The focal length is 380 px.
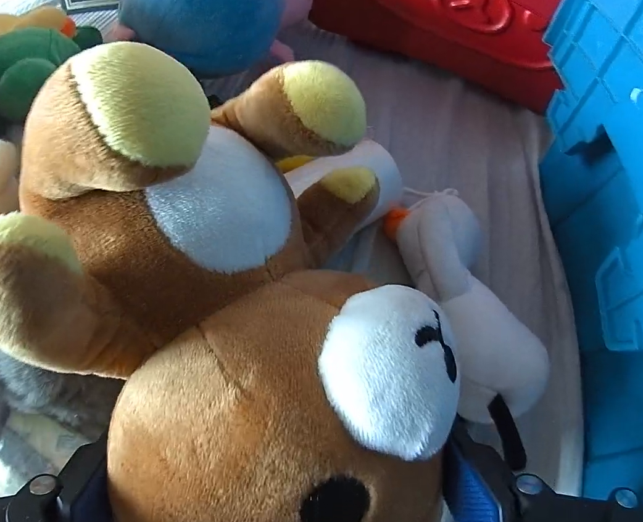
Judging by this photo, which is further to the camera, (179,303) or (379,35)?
(379,35)

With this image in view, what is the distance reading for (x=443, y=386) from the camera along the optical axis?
80mm

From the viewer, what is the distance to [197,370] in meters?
0.075

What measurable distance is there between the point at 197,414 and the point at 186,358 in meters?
0.013

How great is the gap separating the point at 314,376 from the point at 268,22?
20.9 centimetres

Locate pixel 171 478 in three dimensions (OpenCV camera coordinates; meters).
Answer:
(-0.031, 0.045, 0.066)

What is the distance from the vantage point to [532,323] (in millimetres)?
201

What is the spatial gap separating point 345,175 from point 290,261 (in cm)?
5.3

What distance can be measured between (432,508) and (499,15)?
13.32 inches

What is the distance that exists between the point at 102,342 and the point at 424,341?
7.3cm

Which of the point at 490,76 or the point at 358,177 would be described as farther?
the point at 490,76

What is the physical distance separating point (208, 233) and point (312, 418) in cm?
4.9

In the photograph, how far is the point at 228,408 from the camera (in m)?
0.070

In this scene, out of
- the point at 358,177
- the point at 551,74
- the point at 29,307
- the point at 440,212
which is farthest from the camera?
the point at 551,74

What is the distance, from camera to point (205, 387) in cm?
7.3

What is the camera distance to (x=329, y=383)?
0.247 feet

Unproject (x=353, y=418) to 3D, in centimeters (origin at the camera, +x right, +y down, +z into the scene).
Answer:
(0.7, 3.2, 7.3)

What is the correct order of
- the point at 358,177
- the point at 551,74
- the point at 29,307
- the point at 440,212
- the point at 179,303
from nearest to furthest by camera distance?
the point at 29,307 < the point at 179,303 < the point at 358,177 < the point at 440,212 < the point at 551,74

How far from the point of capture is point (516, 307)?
0.667ft

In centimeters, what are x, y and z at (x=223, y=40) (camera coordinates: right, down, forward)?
(-5.2, -12.6, 18.5)

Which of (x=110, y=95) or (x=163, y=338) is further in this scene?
(x=163, y=338)

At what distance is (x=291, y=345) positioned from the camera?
0.261 ft

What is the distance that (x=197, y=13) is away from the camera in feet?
0.541
